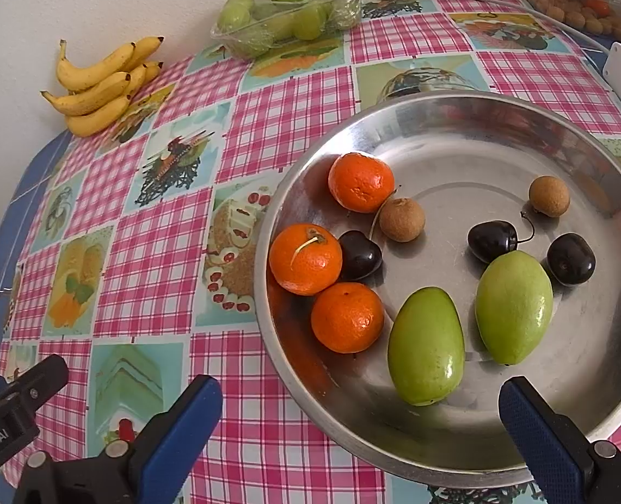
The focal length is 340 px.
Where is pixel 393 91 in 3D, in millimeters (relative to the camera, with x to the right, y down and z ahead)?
(68, -142, 263)

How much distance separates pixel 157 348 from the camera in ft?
0.723

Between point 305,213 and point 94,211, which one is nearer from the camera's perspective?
point 305,213

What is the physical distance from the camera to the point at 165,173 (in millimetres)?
313

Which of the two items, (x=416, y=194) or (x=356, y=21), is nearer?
(x=416, y=194)

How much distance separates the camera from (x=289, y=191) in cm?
20.0

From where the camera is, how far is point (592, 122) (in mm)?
191

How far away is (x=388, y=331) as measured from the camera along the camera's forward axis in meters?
0.174

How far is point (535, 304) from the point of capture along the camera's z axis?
0.122 metres

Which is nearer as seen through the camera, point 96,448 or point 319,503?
point 319,503

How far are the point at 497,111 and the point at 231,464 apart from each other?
28.5 centimetres

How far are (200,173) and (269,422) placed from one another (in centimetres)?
22.1

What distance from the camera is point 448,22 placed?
12.11 inches

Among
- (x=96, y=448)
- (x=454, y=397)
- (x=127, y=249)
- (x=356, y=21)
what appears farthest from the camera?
(x=356, y=21)

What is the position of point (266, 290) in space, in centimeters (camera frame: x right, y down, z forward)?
(-2.3, 2.0, 17.3)

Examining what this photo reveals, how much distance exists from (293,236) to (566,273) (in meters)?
0.147

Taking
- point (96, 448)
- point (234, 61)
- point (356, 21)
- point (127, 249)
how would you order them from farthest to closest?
point (234, 61), point (356, 21), point (127, 249), point (96, 448)

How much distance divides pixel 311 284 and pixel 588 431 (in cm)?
15.2

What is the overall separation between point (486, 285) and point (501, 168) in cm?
10.2

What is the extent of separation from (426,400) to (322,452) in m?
0.066

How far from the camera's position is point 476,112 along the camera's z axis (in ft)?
0.649

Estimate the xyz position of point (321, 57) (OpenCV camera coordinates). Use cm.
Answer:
(0.5, -21.1, 31.8)

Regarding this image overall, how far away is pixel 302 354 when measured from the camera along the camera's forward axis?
0.162 metres
